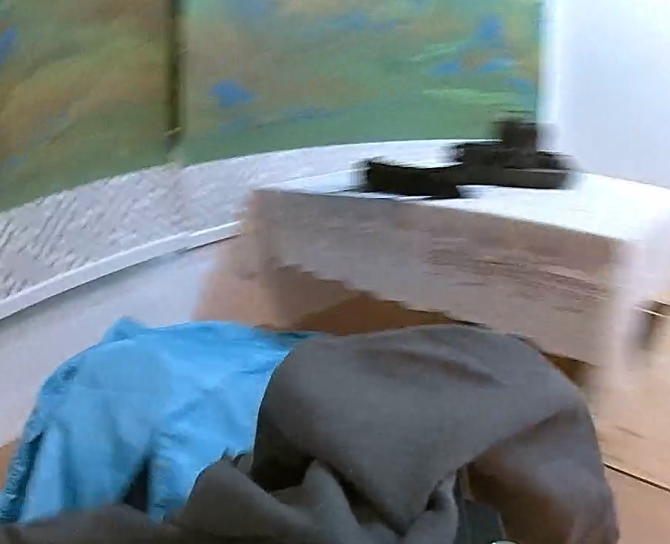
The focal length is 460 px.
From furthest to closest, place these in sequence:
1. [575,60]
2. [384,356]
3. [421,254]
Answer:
1. [575,60]
2. [421,254]
3. [384,356]

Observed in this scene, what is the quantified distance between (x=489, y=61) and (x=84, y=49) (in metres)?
1.242

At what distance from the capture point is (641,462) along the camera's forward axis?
18.25 inches

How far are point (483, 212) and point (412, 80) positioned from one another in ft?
2.496

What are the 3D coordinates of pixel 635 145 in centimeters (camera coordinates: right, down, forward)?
(114.1, -55.3, 146.0)

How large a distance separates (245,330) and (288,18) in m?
0.686

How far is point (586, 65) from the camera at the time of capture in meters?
1.525

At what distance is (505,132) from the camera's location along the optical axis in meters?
0.796

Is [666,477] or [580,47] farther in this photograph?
[580,47]

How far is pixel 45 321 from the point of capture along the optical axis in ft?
2.239

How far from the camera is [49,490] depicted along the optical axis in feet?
1.156

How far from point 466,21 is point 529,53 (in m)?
0.453

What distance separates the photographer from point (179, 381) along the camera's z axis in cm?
44.1

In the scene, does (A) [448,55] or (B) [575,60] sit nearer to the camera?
(A) [448,55]

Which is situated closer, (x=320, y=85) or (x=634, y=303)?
(x=634, y=303)

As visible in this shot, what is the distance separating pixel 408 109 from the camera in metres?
1.179

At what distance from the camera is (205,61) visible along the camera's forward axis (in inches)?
30.89

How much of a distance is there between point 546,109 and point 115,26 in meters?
1.655

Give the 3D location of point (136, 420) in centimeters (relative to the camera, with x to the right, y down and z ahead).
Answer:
(-20.2, 13.6, 40.4)

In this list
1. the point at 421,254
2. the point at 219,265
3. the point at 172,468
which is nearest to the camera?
the point at 172,468

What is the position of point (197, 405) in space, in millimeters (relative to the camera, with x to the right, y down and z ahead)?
(-142, 128, 429)

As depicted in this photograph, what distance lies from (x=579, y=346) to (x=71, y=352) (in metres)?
0.819

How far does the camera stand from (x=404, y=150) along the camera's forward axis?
1.203 m
